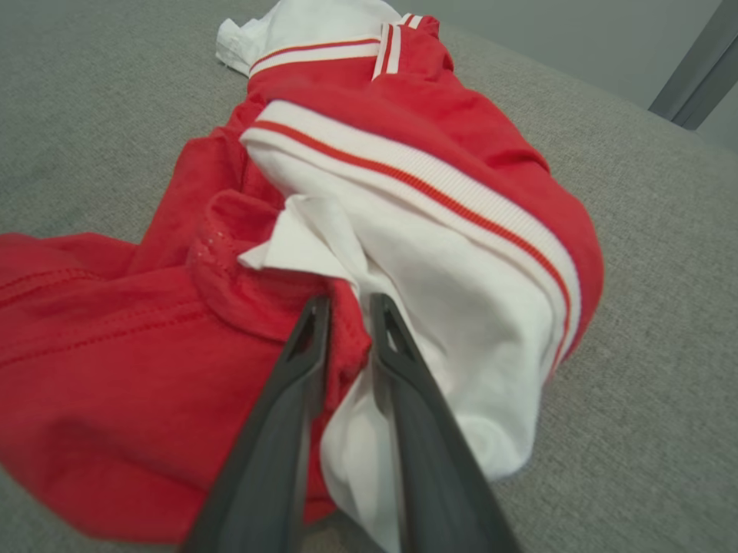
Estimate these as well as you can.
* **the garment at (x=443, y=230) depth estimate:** 3.6 in
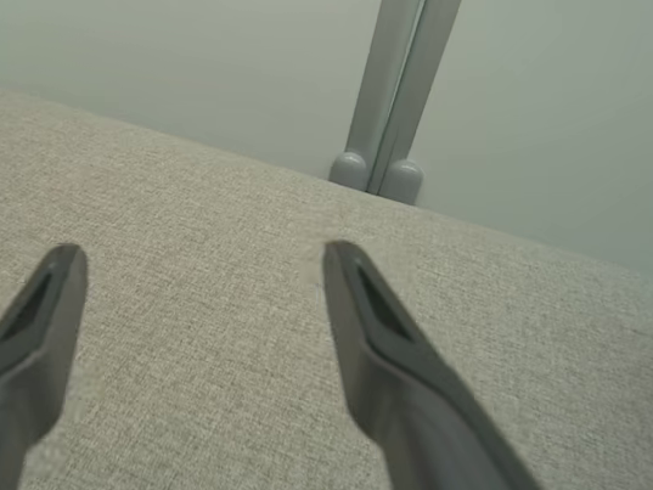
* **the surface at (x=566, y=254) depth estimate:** 14.0 in
